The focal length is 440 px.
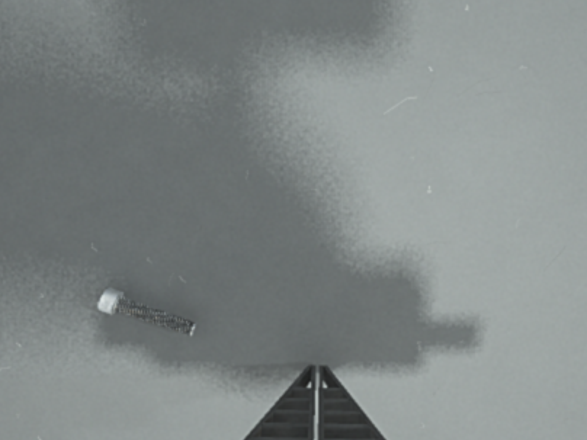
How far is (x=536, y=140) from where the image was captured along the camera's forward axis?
0.136m

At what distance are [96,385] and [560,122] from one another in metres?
0.178

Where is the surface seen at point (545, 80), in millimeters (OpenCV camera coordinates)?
(79, -43, 133)

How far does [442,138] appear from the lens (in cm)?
13.7

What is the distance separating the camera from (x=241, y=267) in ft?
0.481

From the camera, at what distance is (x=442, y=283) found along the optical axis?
0.145 metres

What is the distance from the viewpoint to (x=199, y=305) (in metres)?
0.149

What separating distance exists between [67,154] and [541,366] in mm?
174

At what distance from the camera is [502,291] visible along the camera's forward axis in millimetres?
144

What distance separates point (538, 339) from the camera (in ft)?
0.481

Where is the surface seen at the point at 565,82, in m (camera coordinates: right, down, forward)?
(0.085, -0.043, 0.133)

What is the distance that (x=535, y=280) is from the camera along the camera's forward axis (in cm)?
14.3
